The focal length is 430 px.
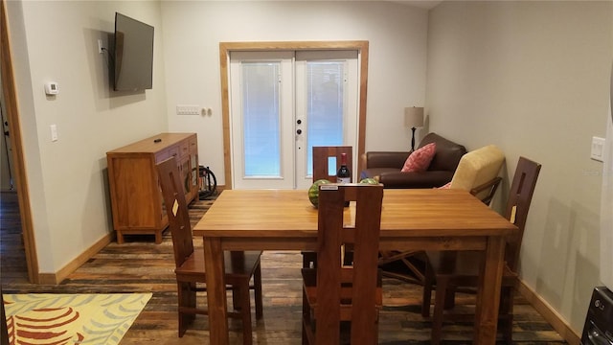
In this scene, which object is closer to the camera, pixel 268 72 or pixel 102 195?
pixel 102 195

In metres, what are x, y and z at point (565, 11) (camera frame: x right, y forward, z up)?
(1.52, 2.52, 0.94)

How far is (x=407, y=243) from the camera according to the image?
202 cm

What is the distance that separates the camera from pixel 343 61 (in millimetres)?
5691

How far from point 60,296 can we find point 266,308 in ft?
4.88

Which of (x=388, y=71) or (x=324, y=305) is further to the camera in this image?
(x=388, y=71)

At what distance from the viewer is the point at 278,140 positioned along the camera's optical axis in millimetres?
5887

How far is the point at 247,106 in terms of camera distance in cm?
580

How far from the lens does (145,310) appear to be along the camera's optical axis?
286cm

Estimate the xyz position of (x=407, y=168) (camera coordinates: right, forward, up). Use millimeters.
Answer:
(992, 4215, 42)

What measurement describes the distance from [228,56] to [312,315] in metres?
4.28

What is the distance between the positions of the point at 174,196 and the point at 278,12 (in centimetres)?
376

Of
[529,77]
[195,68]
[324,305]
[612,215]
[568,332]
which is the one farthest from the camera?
[195,68]

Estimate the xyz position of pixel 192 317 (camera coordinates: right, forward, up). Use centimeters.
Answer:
(-73, 275, -93)

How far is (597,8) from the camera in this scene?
2246 millimetres

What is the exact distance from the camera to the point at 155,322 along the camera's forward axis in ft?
8.87

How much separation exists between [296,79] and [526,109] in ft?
10.8

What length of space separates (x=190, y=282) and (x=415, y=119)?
12.6 feet

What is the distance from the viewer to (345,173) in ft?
8.89

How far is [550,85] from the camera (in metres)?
2.68

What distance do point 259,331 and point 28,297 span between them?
1.73m

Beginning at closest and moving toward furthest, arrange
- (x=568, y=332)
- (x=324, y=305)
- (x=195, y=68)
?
(x=324, y=305) → (x=568, y=332) → (x=195, y=68)

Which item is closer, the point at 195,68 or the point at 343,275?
the point at 343,275
